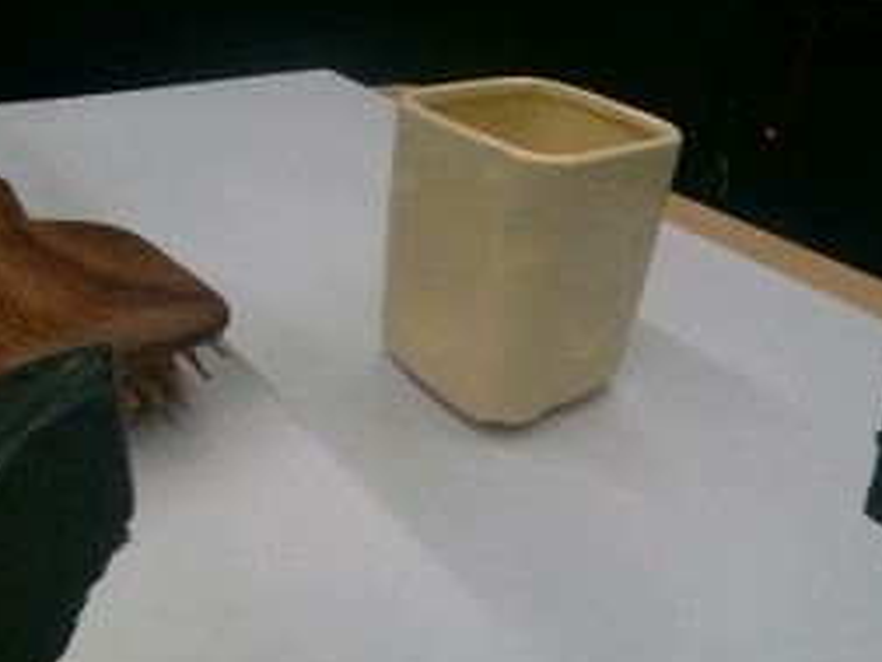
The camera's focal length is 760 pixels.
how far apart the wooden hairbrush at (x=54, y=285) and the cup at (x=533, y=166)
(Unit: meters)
0.16
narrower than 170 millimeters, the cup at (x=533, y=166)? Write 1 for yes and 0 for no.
1
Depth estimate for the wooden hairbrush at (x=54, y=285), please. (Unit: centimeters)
26
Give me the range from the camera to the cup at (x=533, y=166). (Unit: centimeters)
23
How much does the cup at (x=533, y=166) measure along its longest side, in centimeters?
14
